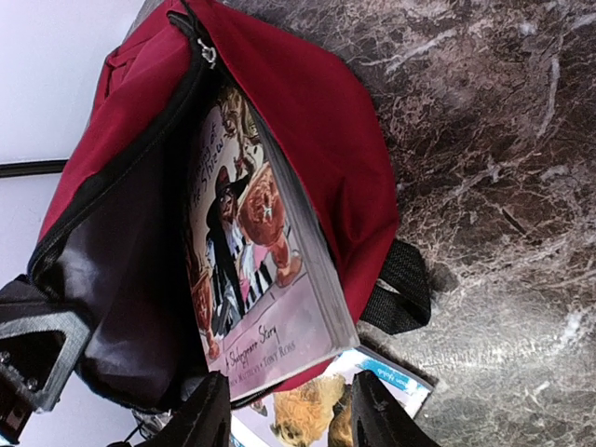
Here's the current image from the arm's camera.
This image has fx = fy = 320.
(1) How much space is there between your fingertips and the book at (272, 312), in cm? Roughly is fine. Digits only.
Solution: 4
